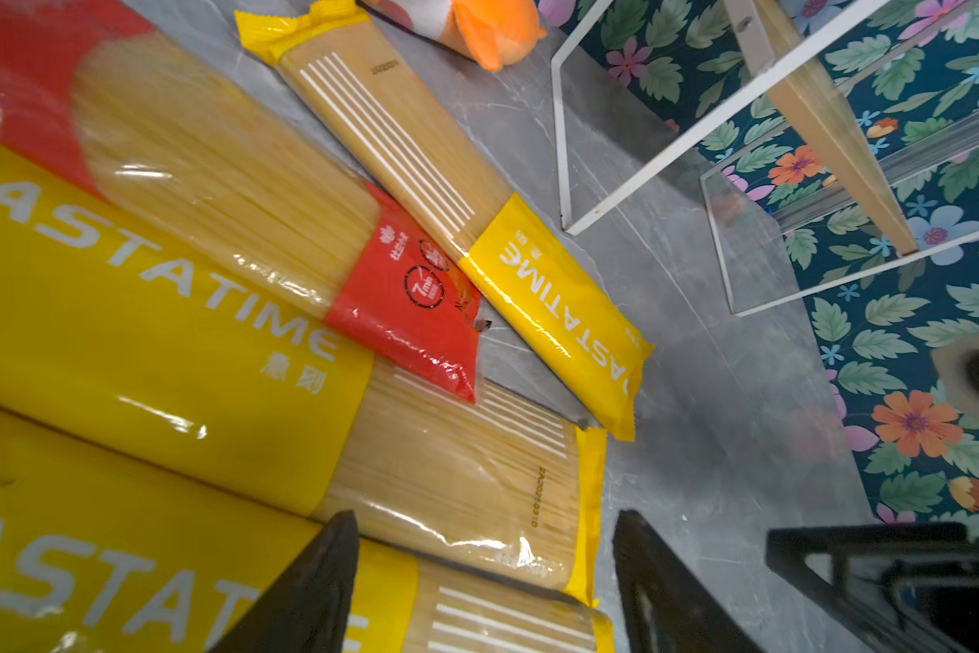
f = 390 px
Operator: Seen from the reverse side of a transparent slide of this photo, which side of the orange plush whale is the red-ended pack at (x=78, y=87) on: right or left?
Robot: right
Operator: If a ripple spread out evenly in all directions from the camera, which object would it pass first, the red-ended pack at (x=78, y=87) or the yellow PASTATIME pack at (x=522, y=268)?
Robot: the red-ended pack
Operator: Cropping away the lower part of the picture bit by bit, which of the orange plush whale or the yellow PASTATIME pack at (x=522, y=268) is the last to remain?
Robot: the orange plush whale
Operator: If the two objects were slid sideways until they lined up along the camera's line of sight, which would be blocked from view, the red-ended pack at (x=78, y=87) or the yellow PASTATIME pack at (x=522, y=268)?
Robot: the yellow PASTATIME pack
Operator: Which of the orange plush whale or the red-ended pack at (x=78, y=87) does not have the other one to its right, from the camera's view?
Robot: the orange plush whale
